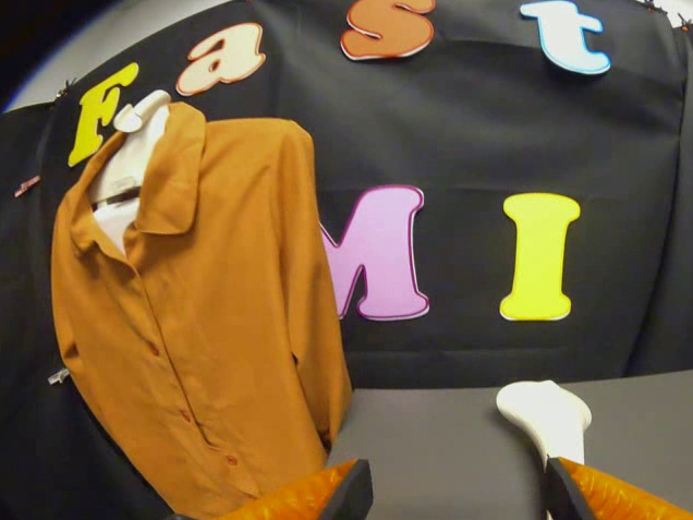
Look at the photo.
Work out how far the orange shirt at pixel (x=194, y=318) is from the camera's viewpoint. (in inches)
approximately 13.0 inches
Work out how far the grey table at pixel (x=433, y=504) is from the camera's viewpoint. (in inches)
approximately 9.1 inches
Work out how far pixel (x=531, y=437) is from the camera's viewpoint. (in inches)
approximately 11.0 inches
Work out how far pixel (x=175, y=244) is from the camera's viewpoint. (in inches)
approximately 12.7 inches
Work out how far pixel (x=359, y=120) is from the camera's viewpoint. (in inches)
approximately 26.6 inches
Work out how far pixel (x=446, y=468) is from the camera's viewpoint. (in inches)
approximately 10.8 inches
